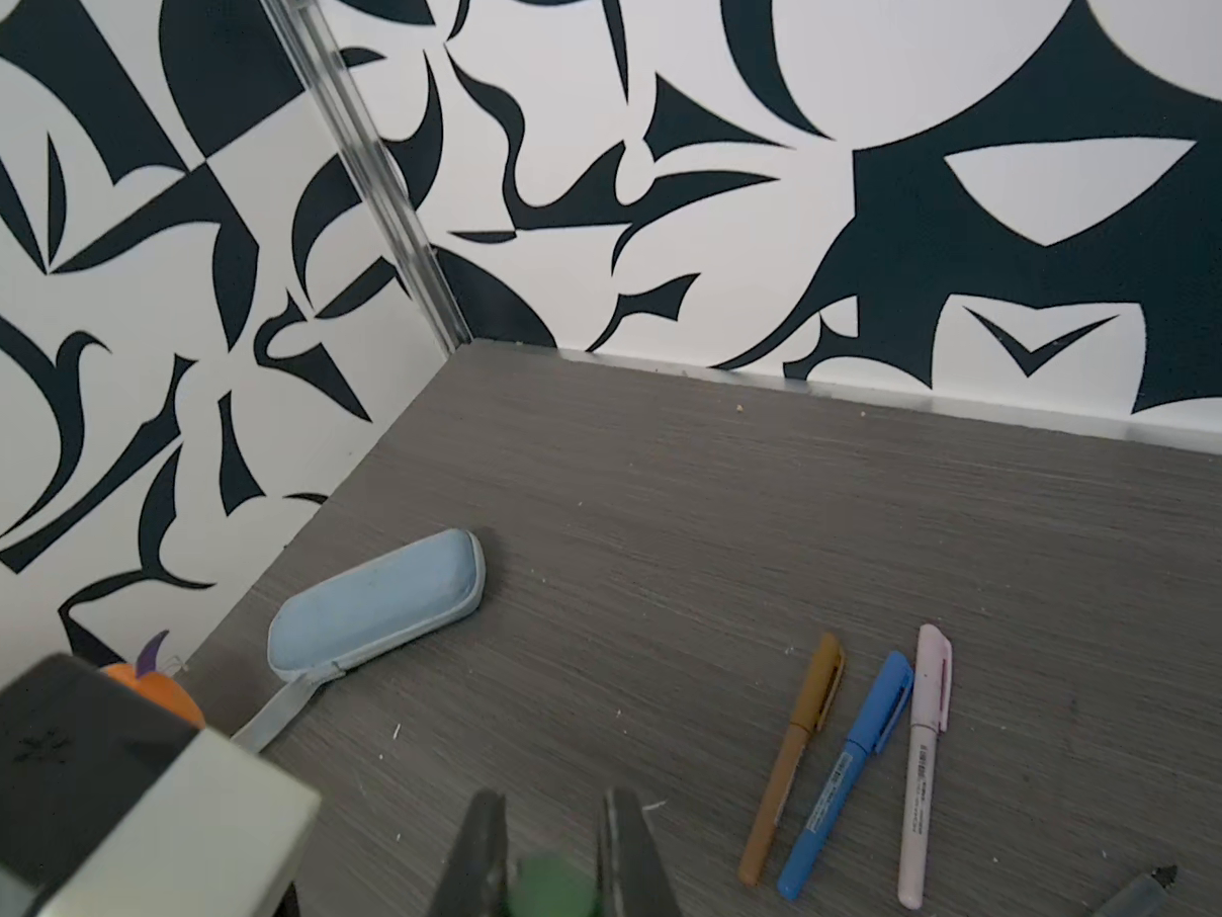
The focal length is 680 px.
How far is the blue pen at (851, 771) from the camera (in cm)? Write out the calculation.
Physical size ≈ 13.6 cm
Endpoints: (786, 898), (908, 661)
Apparent size = √((908 − 786)² + (898 − 661)²) = 267 px
Distance from the camera = focal length × physical size ÷ apparent size = 680 × 13.6 ÷ 267 = 34.6 cm
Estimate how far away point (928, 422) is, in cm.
51.0
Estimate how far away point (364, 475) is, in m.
0.71
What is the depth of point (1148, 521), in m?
0.41
